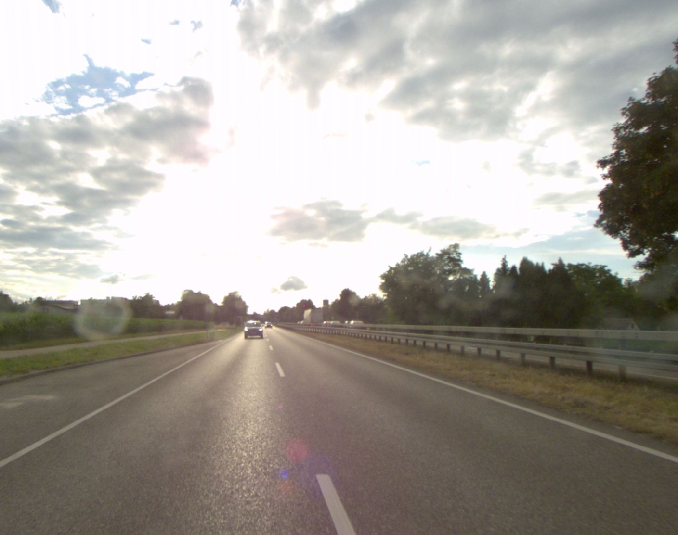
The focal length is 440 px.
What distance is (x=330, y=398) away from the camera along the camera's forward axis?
8.93 meters

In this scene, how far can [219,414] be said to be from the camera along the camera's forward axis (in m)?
7.33

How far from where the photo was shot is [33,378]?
11.1 metres

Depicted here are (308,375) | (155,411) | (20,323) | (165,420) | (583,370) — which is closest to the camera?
(165,420)

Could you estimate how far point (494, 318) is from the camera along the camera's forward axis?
5420 cm

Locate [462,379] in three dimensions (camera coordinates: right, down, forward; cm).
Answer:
(293, 279, 1117)

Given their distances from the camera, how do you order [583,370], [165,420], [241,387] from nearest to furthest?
[165,420]
[241,387]
[583,370]

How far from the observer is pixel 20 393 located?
922cm

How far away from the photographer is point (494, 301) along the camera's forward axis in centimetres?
5490

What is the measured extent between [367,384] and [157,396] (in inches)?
202

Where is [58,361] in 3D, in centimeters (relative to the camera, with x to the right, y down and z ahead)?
(-1081, 351, 1496)

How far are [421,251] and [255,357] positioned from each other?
39.4 metres

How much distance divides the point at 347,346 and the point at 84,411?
1776 cm

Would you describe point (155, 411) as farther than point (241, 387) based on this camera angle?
No

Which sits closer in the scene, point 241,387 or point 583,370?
point 241,387

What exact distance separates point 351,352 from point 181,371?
28.5 feet

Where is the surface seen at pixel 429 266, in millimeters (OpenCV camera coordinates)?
(9935, 136, 54071)

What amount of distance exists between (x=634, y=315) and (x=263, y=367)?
82107mm

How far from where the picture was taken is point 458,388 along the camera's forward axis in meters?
10.2

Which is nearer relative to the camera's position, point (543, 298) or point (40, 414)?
point (40, 414)

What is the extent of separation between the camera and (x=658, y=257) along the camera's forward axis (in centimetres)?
2276

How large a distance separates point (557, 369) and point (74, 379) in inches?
551

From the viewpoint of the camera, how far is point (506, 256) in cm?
5497
